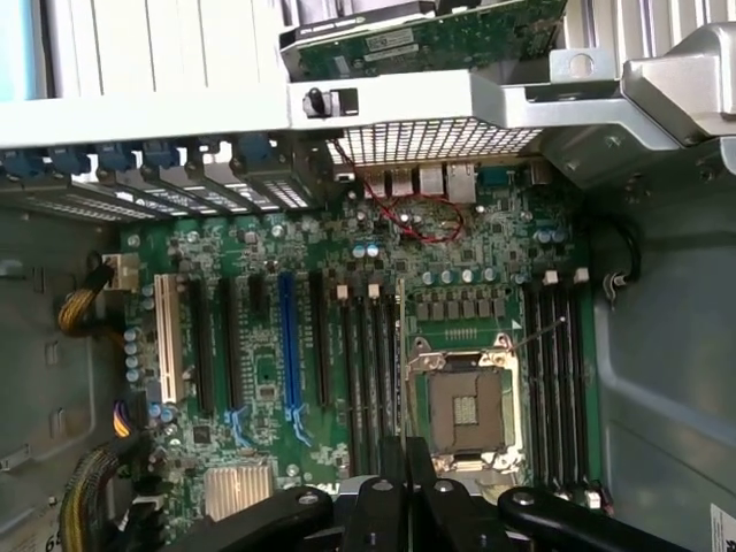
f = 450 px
### Find the distance between the spot at pixel 139,278 and the camera.
A) 12.3 in
B) 3.0 in
C) 1.5 in
D) 6.1 in
A)

### Say the depth of the spot at pixel 162,110.
A) 1.6 in
B) 0.8 in
C) 6.3 in
D) 3.1 in
C)

### What's the z-distance of the spot at pixel 327,235 from the camera?
A) 12.3 in
B) 6.1 in
A)

### Determine the additional camera distance of the spot at pixel 82,47 over the spot at pixel 692,146.
A) 14.4 in
B) 21.8 in
C) 9.5 in
D) 6.3 in
D)

### hey which is further back, the spot at pixel 286,459 or the spot at pixel 648,229
A) the spot at pixel 648,229
B) the spot at pixel 286,459
B)

### Estimate the real-world distance between the spot at pixel 286,459 and the spot at pixel 139,278.
A) 44.8 in
B) 12.2 in
C) 6.4 in
D) 23.4 in
C)

### Can you estimate how far the spot at pixel 327,235 is from the spot at pixel 82,47?
A) 3.3 in
B) 2.0 in
C) 5.5 in
D) 9.1 in
D)

